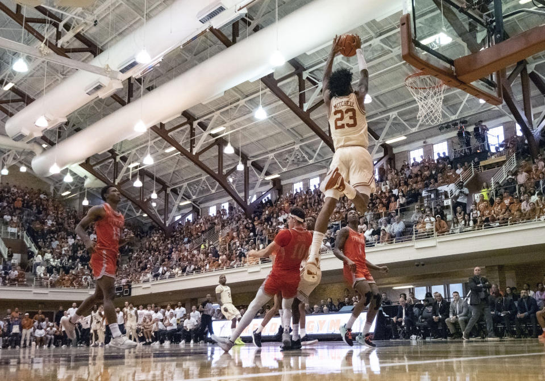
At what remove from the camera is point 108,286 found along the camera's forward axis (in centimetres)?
657

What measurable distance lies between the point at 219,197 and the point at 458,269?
1810 centimetres

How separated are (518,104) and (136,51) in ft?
42.8

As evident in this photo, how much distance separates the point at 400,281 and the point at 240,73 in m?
11.9

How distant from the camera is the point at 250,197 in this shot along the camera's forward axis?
28.8 metres

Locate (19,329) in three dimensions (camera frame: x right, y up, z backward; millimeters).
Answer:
(-10902, -5989, -22688)

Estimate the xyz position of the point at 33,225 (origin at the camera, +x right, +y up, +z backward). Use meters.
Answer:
(-14.44, -2.13, -31.91)

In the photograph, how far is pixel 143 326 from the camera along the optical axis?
2077 cm

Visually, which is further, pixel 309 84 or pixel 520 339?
pixel 309 84

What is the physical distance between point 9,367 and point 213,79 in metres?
13.6

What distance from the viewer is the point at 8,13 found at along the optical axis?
1831cm

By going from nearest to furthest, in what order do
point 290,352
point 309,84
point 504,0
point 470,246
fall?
1. point 290,352
2. point 504,0
3. point 470,246
4. point 309,84

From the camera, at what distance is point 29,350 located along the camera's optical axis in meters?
14.2

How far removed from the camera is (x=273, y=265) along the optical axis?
22.4 feet

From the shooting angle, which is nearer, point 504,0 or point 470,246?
point 504,0

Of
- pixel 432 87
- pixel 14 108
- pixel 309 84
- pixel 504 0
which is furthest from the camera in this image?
pixel 14 108

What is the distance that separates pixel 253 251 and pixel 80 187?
106ft

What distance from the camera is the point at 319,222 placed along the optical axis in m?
5.67

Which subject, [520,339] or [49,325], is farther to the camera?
[49,325]

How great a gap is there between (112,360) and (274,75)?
17000 millimetres

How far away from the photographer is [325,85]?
19.7ft

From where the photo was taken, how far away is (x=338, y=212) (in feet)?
71.6

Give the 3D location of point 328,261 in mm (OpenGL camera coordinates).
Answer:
(2128, -2687, -19953)
